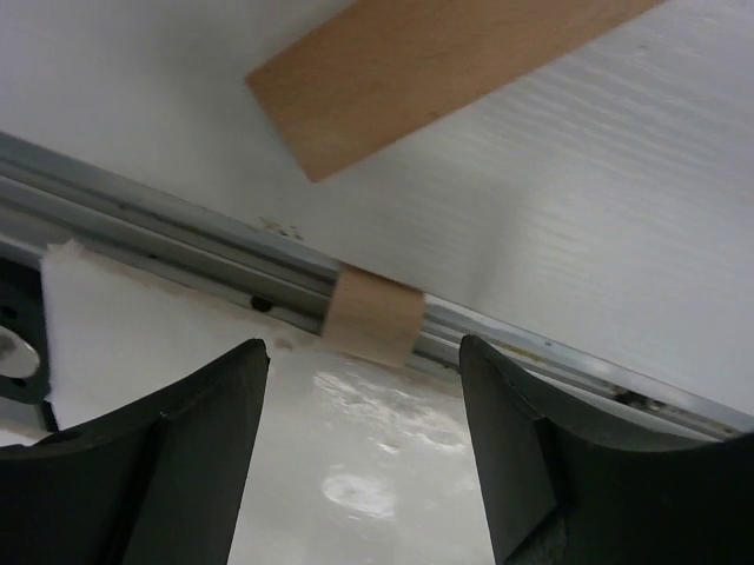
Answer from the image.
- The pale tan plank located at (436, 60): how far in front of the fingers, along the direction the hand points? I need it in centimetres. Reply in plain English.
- Projected onto the approach axis, the distance from the fingertips to the pale tan plank located at (436, 60) comes to 2.1 cm.
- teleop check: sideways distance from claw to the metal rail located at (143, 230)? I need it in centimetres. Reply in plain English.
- The horizontal offset in the image from the tool tip to the metal rail located at (143, 230) is 8.1 cm left.
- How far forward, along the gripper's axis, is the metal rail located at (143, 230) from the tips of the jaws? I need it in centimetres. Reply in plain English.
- Along the tool axis, the metal rail located at (143, 230) sits beyond the tool tip by 4.3 cm.
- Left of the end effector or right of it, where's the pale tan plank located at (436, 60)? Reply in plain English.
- In this image, the pale tan plank located at (436, 60) sits on the gripper's right.
